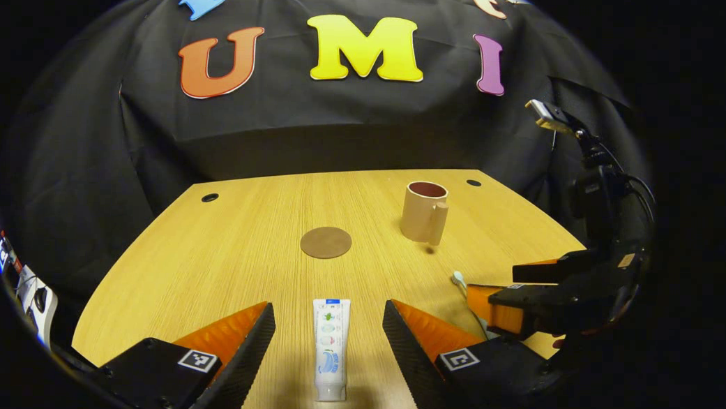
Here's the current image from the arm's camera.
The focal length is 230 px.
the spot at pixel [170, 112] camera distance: 44.4 centimeters.
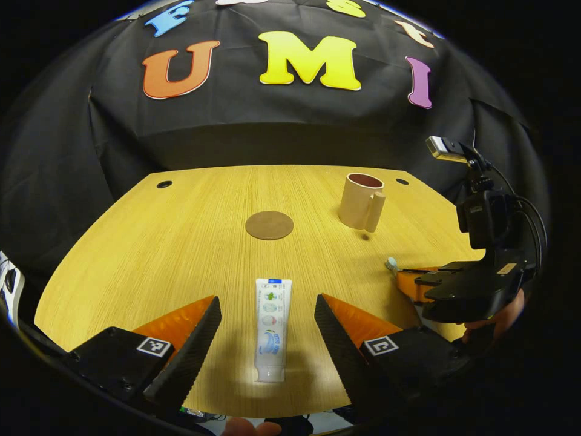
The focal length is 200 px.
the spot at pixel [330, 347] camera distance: 9.7 centimeters.
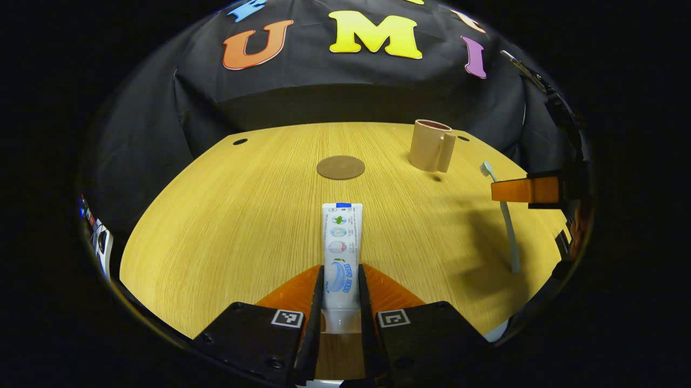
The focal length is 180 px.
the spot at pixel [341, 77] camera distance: 45.1 centimeters.
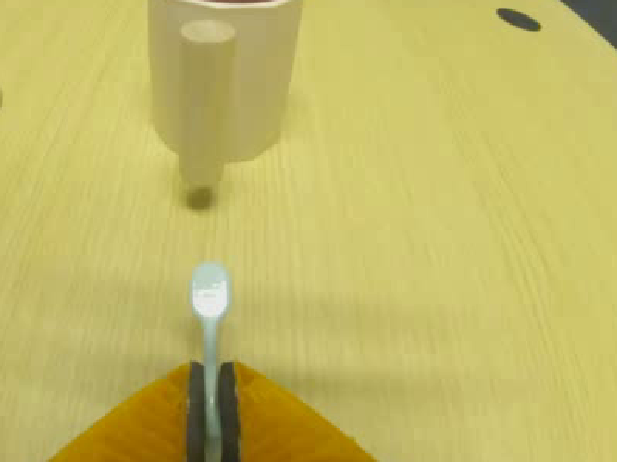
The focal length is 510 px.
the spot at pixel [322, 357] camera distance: 19.7 centimeters.
